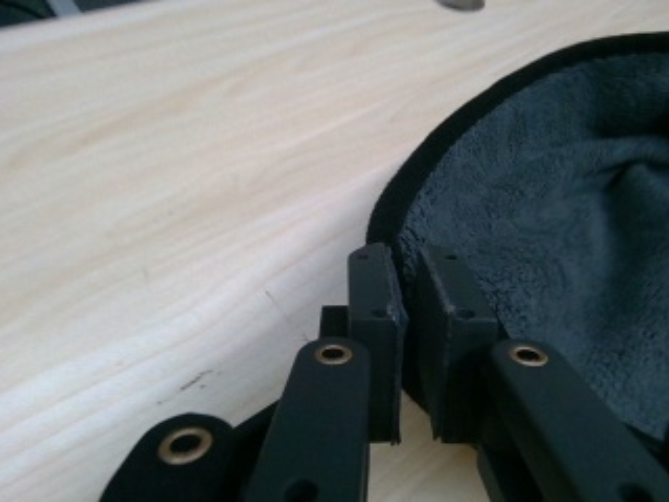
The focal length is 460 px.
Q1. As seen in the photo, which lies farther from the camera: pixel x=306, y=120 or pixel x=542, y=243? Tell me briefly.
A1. The farther one is pixel x=306, y=120.

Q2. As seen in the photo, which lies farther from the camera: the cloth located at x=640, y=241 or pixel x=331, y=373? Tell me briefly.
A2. The farther one is the cloth located at x=640, y=241.

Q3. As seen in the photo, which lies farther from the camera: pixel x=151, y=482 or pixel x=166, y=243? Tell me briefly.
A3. The farther one is pixel x=166, y=243.

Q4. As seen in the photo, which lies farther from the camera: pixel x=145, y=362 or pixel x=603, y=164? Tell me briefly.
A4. The farther one is pixel x=603, y=164.

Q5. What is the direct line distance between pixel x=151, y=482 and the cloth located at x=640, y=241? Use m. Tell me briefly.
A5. ~0.227 m

